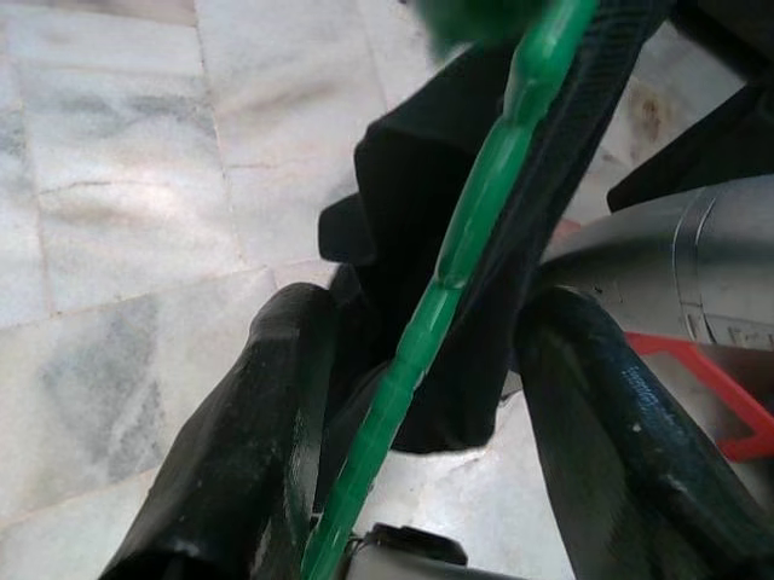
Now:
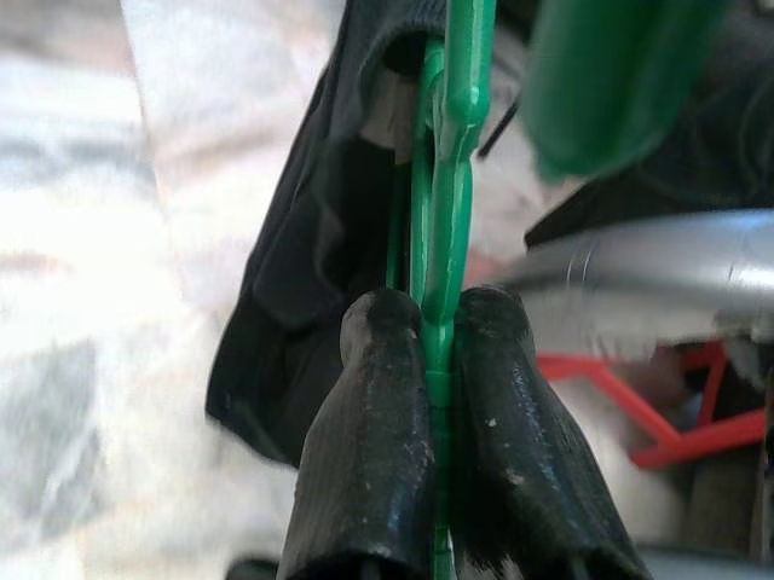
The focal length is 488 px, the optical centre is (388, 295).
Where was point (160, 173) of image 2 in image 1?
[220, 127]
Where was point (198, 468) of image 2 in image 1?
hidden
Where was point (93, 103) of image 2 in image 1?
[156, 56]
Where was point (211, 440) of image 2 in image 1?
hidden
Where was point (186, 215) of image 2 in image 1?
[245, 171]
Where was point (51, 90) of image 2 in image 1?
[117, 44]
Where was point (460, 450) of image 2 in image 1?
on the gripper
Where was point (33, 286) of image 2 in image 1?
[100, 240]
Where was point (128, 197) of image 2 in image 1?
[189, 152]
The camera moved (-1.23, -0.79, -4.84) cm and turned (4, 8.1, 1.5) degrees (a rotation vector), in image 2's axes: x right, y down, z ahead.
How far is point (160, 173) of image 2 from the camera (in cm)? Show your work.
Same point in image 1: (220, 127)
Lens distortion: small
Corrected for the turn = (220, 127) rotated by (-4, -8.1, -1.5) degrees = (139, 161)
Shift in x = 139 - 160 = -21 px
Pixels from centre = 139 - 388 = -249 px
Depth = (focal length × move right - pixels from centre × move ahead) / shift = (488 × (-1.23) - (-249) × (-4.84)) / (-21) = (-600.24 - 1205.16) / (-21) = -1805.4 / (-21) = 86.0 cm
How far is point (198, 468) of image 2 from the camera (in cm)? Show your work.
Same point in image 1: hidden, so can't triangulate
Depth by eye ≈ 71.7 cm
